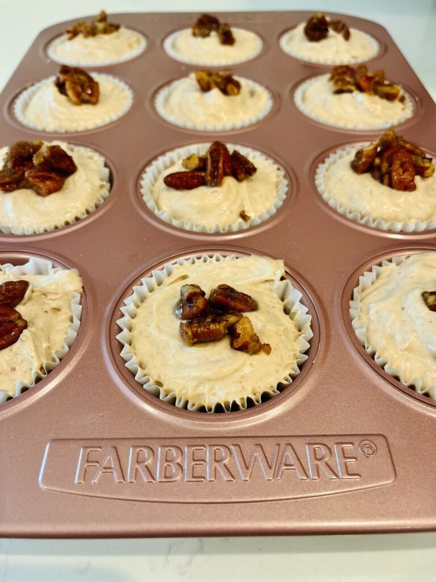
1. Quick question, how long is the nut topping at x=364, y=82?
1.7 inches
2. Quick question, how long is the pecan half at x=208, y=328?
0.9 inches
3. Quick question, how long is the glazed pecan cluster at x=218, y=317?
1.4 inches
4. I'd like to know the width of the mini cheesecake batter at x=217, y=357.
2.2 inches
